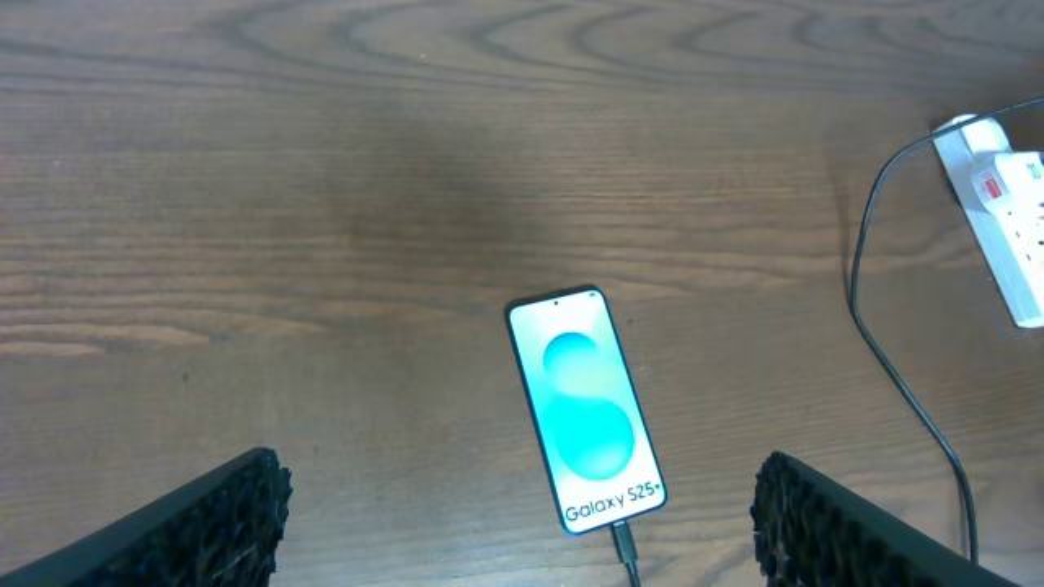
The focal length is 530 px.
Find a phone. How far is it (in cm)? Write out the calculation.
Position in the image: (592, 434)
Edge pixels: (546, 294), (618, 519)
Size in the image = sqrt((618 - 546)^2 + (519 - 294)^2) = 236 px
Physical size ≈ 15.9 cm
Distance from the camera = focal length * physical size / size in the image = 530 * 15.9 / 236 = 35.7 cm
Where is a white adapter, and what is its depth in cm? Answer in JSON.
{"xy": [995, 173], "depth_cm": 45.6}
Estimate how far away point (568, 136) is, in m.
0.442
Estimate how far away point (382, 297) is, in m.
0.370
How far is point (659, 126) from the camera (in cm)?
46.3
